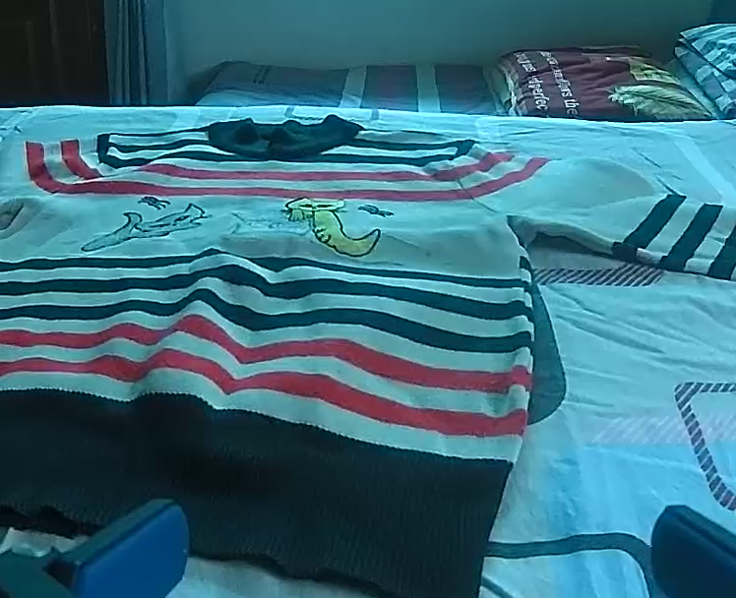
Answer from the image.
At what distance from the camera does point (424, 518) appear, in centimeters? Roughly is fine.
About 33 centimeters.

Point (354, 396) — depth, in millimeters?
Roughly 405 millimeters.

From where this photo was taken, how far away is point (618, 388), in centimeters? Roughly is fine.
I'd say 43 centimeters.

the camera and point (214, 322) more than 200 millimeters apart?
yes

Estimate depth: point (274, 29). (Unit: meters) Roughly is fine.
2.17 meters.

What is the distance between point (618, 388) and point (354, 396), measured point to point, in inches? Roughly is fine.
About 6 inches apart.

